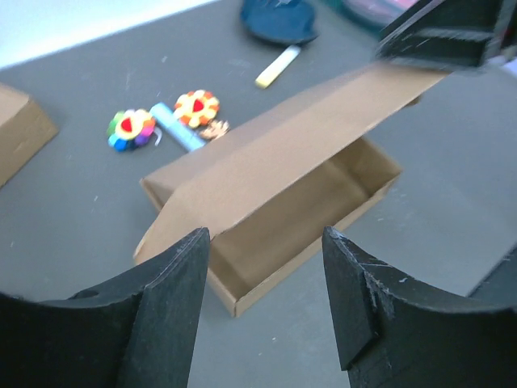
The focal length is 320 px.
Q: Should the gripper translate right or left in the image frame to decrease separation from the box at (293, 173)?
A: right
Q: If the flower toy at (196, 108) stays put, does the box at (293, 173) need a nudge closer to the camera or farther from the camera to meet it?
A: farther
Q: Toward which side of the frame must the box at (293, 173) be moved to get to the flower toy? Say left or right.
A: left
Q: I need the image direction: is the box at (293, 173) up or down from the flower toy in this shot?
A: down
